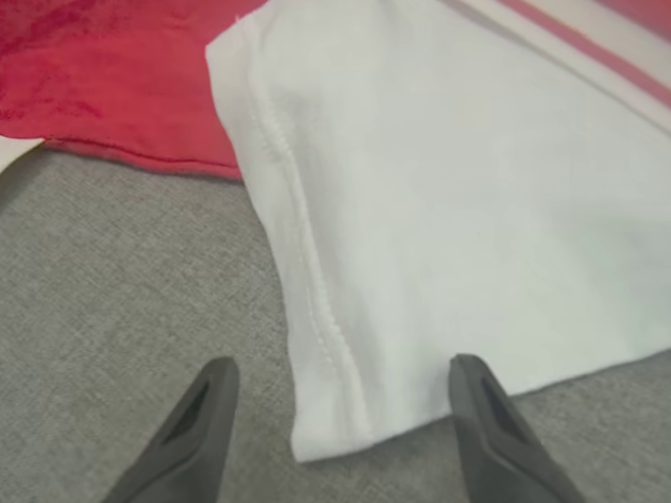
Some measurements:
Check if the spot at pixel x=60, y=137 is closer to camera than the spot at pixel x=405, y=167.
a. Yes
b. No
b
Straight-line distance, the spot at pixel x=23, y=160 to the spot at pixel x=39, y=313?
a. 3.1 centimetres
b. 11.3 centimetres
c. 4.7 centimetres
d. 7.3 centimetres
d
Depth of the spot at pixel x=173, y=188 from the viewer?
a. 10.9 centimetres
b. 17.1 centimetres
b
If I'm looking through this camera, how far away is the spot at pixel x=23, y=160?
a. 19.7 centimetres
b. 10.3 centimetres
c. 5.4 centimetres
a
